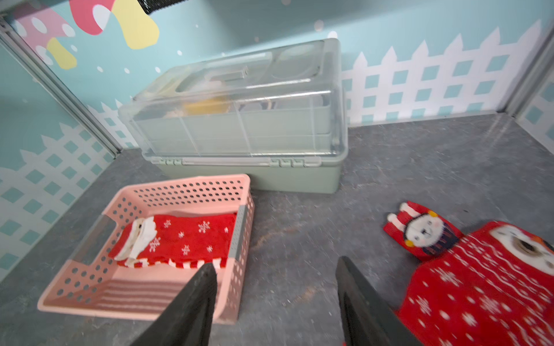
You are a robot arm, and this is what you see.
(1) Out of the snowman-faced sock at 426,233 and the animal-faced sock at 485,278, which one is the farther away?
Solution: The snowman-faced sock
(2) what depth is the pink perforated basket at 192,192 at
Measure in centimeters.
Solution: 41.4 cm
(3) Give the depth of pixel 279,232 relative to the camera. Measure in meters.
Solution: 0.364 m
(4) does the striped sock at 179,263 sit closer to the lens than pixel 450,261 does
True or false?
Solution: False
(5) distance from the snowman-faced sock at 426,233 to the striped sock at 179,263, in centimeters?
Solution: 41.2 cm
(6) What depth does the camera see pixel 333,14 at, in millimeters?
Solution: 409 mm
